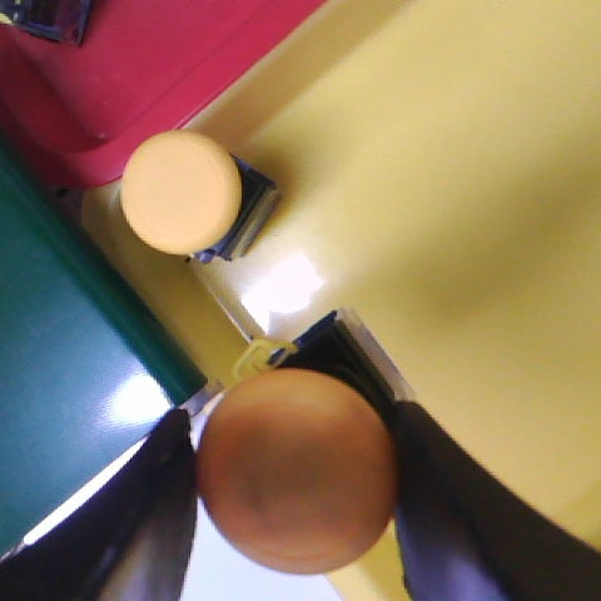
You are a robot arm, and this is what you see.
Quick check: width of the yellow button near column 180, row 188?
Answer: 38mm.
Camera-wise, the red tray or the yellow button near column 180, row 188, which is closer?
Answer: The yellow button.
